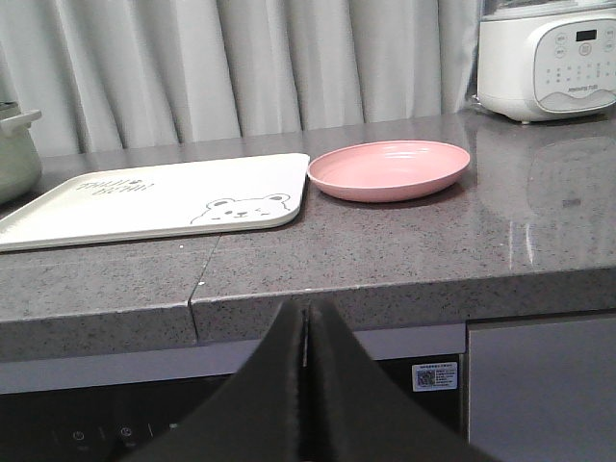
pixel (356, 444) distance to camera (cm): 6.1
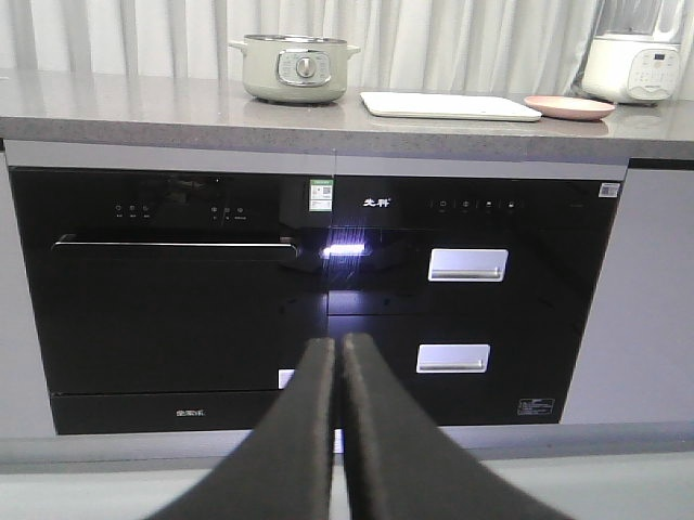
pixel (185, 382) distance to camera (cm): 117.6
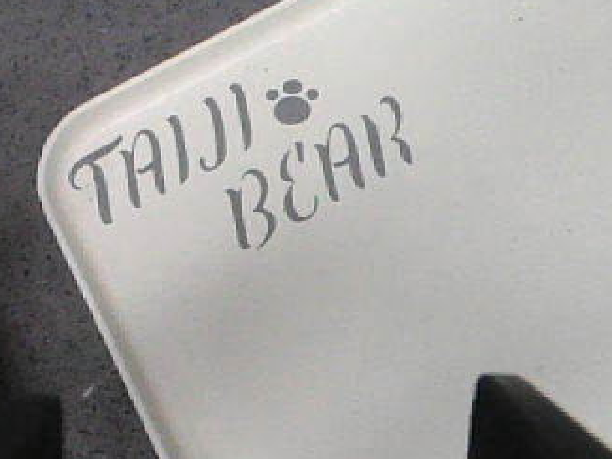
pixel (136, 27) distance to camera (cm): 40.0
